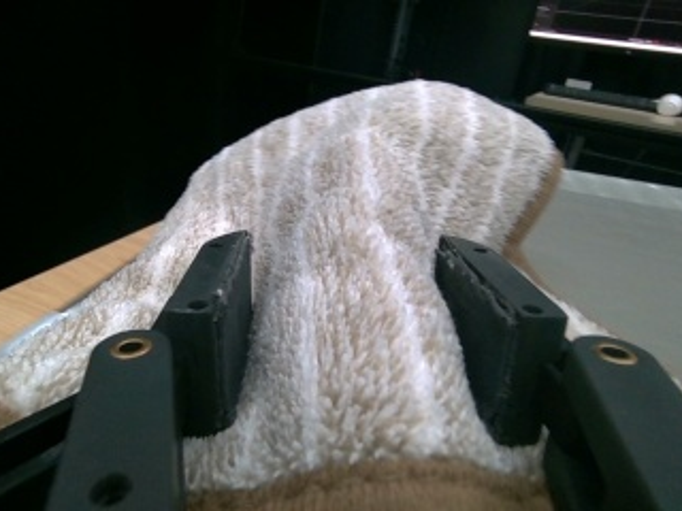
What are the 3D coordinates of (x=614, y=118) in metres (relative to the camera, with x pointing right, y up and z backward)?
(0.620, 0.314, -1.101)

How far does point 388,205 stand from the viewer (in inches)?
4.03

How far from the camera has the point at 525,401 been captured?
0.077m

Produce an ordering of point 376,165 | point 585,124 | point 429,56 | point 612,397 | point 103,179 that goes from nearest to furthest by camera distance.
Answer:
point 612,397, point 376,165, point 585,124, point 103,179, point 429,56

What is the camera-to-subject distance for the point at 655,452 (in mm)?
56

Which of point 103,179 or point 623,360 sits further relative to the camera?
point 103,179

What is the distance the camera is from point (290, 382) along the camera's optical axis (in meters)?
0.078

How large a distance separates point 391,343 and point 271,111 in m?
1.502

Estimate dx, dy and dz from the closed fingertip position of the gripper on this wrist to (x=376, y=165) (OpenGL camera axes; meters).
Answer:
(0.009, 0.029, -0.002)

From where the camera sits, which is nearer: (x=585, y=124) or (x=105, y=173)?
(x=585, y=124)

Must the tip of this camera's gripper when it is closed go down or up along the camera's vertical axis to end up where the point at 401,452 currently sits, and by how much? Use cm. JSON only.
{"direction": "down", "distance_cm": 2.2}

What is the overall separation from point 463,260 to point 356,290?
23mm

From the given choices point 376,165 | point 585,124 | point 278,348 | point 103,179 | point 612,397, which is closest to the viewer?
point 612,397

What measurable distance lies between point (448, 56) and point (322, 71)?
670 millimetres

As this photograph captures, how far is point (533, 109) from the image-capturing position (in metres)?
1.091

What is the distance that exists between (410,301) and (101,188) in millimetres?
1310

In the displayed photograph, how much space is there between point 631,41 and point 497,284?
1.586m

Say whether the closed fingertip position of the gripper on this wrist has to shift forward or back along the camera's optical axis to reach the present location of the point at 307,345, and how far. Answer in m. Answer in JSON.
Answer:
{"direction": "back", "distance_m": 0.032}

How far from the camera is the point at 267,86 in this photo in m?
1.452

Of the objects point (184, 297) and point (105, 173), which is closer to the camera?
point (184, 297)

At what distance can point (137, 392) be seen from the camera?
0.060 metres

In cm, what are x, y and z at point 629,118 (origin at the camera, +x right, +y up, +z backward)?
(66.6, 31.9, -112.3)

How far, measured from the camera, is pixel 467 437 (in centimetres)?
7.3

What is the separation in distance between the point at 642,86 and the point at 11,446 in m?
1.733

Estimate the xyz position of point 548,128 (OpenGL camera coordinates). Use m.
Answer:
(0.467, 0.287, -1.083)

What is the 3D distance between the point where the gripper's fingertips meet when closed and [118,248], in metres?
0.476

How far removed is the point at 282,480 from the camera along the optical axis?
69 mm
